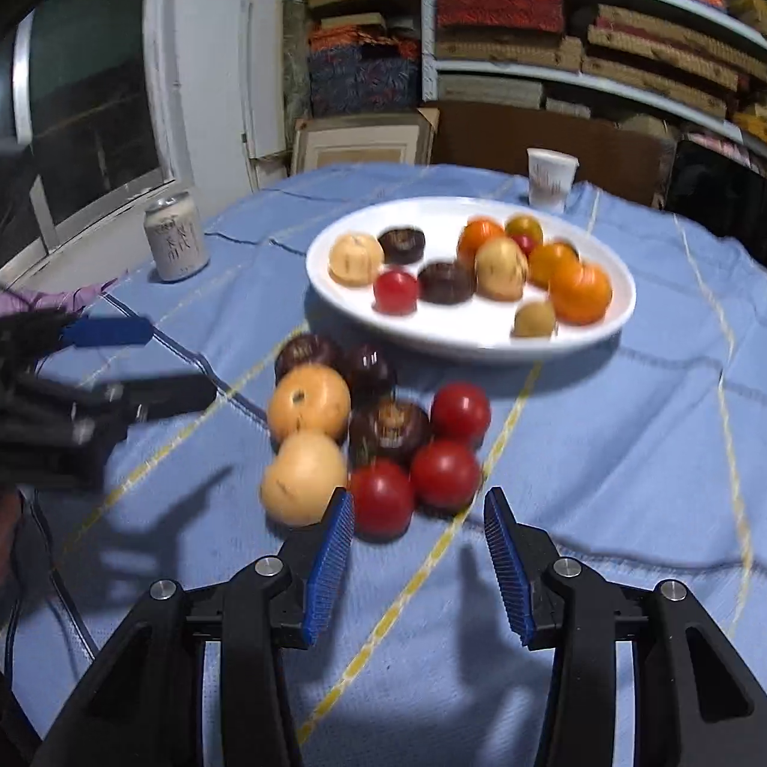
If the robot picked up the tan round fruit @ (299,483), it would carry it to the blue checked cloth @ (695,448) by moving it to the right in the frame.
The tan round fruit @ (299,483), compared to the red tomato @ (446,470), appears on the left side in the image.
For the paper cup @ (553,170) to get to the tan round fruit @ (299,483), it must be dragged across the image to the left.
